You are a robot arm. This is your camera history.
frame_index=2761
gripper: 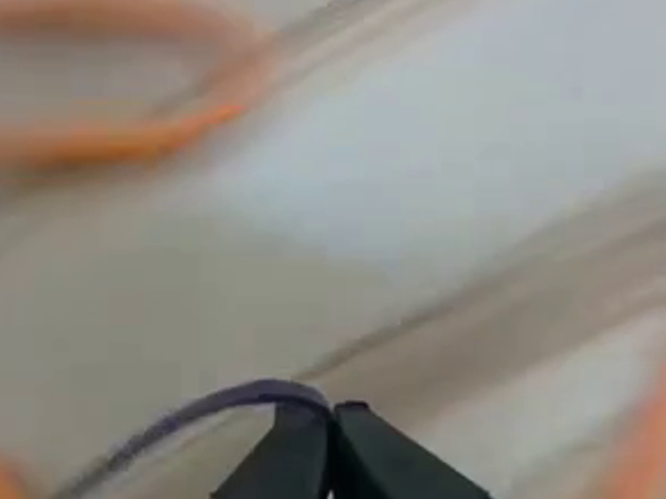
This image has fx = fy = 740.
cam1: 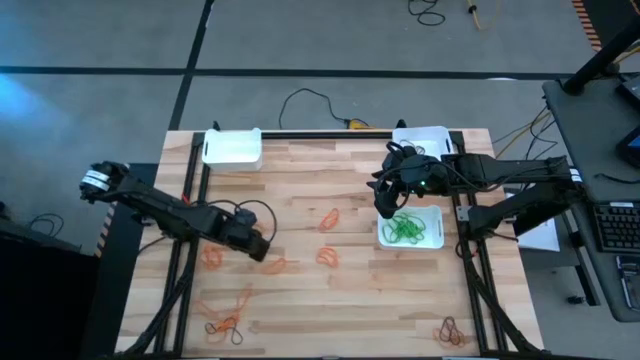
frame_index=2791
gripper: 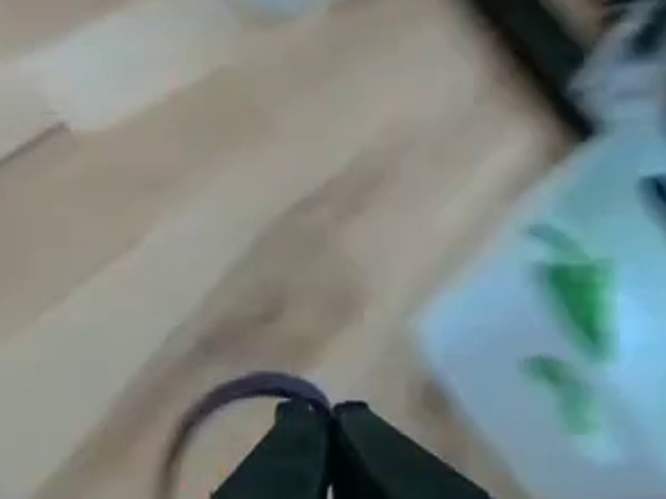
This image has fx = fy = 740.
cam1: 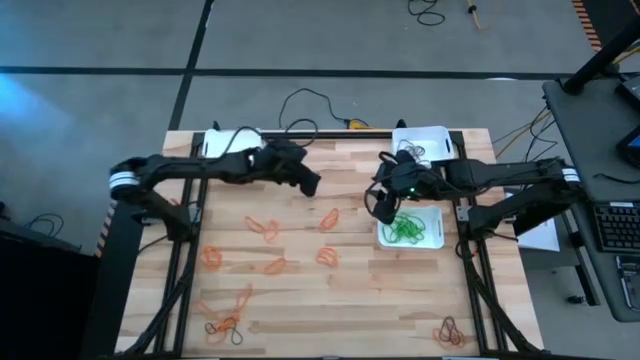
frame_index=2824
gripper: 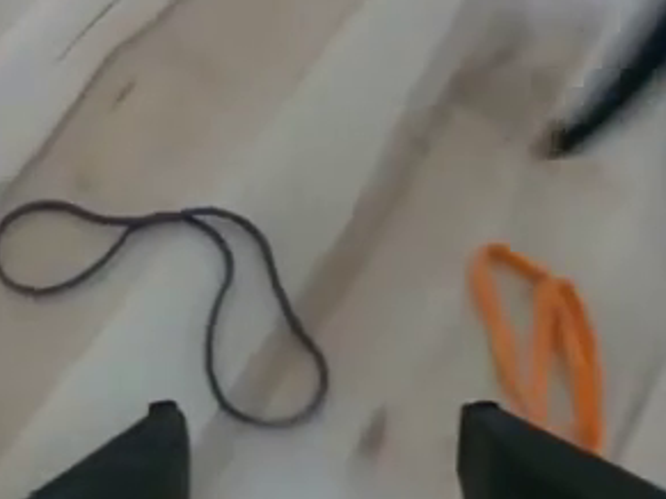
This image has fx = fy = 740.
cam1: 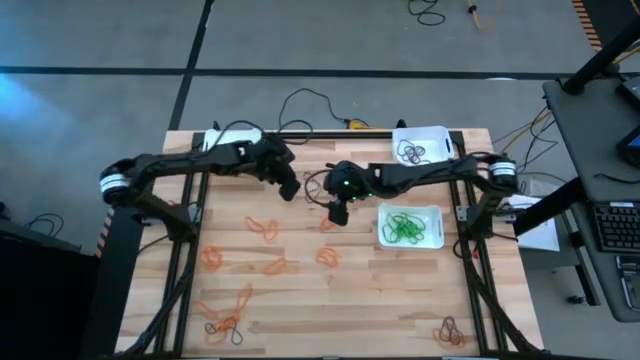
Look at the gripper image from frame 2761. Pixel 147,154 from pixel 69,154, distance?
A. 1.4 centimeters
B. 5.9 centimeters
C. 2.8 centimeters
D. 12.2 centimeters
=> A
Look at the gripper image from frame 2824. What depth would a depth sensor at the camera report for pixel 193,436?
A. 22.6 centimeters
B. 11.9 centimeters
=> A
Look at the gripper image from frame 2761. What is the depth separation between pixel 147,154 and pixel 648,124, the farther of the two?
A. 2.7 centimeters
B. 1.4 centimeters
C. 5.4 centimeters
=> A
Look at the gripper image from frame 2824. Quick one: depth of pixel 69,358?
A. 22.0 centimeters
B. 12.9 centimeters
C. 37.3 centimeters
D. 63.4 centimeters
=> A
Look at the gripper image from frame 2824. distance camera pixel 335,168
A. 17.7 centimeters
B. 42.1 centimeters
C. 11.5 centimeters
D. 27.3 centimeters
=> D
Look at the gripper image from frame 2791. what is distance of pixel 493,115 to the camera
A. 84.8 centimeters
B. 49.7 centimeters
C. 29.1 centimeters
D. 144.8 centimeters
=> B
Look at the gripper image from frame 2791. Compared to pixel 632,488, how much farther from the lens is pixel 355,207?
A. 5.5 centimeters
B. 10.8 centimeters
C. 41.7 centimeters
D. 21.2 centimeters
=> A
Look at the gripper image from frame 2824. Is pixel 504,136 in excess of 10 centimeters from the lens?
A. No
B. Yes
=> B
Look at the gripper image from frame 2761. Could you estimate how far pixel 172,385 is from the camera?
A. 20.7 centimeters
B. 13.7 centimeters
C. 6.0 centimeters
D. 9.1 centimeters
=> B
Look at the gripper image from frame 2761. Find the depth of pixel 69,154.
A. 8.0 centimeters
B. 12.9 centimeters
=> B
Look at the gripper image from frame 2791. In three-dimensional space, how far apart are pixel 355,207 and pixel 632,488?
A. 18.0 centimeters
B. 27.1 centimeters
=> A
